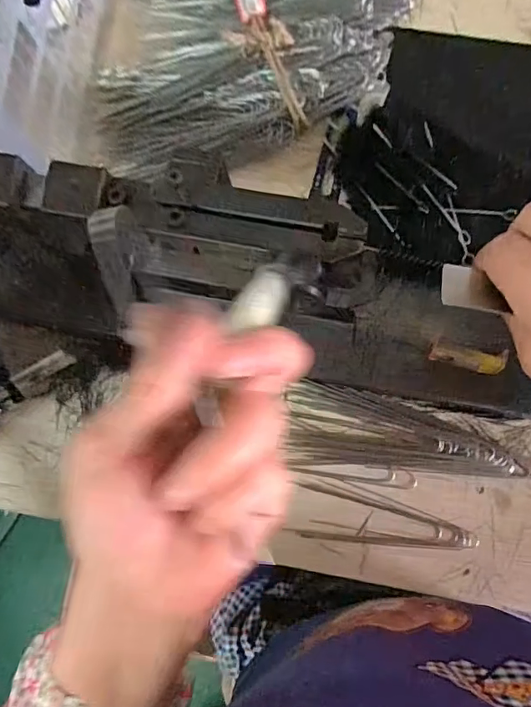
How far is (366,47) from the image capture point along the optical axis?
1.555 feet

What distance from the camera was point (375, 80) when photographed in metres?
0.468

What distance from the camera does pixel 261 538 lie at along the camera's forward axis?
189mm

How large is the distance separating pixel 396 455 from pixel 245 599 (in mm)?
209

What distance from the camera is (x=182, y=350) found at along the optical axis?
0.176 meters

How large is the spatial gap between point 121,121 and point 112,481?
0.387 metres

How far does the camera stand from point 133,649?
0.197m

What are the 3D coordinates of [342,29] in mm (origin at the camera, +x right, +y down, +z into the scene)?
(69, -247, 470)

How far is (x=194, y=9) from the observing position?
0.507m

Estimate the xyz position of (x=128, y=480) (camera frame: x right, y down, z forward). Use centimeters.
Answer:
(-4.8, 4.8, 17.5)

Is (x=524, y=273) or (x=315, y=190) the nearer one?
(x=524, y=273)

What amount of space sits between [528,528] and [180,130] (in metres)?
0.442

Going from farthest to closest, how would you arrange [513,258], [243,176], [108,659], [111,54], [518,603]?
1. [111,54]
2. [243,176]
3. [518,603]
4. [513,258]
5. [108,659]

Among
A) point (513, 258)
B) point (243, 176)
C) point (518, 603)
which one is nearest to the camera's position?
point (513, 258)

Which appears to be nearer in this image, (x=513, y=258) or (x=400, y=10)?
(x=513, y=258)

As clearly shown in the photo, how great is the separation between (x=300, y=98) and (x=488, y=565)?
1.363 ft

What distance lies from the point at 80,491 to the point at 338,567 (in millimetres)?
273

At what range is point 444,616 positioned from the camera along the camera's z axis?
0.901 feet

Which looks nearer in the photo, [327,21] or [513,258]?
[513,258]

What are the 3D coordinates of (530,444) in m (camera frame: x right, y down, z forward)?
(0.225, 0.080, 0.384)

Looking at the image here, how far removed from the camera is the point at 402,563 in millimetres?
377

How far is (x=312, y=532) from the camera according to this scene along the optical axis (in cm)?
38.6

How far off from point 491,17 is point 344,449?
388 mm
